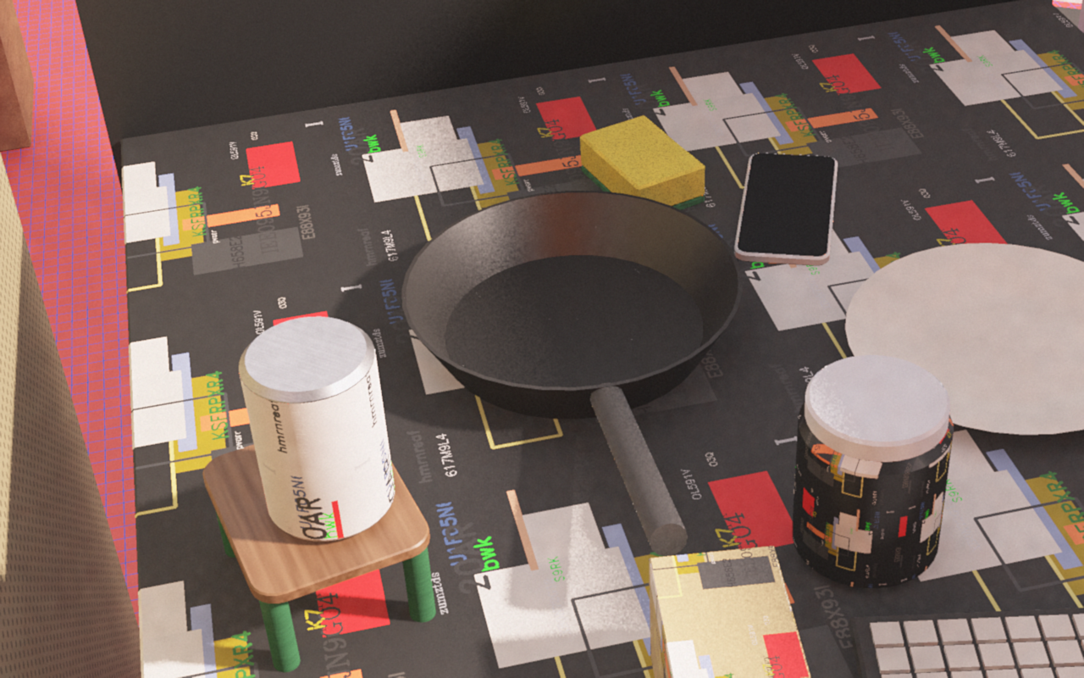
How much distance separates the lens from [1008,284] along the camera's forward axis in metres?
1.20

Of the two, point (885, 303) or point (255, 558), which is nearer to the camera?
point (255, 558)

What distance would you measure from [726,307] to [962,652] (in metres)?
0.33

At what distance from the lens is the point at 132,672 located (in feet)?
5.57

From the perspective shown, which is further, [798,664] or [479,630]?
[479,630]

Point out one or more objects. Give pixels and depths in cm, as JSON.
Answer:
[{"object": "sponge", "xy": [643, 163], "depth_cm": 130.5}, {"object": "can", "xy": [318, 427], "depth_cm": 88.3}]

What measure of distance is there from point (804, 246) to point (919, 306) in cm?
10.7

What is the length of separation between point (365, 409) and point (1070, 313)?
1.797ft

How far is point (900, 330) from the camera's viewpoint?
3.816ft

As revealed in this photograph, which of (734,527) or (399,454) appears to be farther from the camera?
(399,454)

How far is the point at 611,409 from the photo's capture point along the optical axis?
104.5 centimetres

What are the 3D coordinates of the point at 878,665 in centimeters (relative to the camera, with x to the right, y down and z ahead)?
(18.6, 18.0, 91.4)

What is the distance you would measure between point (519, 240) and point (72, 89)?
7.413ft

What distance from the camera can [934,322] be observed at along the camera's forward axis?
1173 millimetres

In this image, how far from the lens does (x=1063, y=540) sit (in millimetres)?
1003

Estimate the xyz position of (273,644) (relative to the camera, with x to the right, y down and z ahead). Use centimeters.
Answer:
(-15.2, 17.3, 93.8)

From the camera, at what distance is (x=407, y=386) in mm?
1153

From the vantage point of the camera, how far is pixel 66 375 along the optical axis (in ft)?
8.35
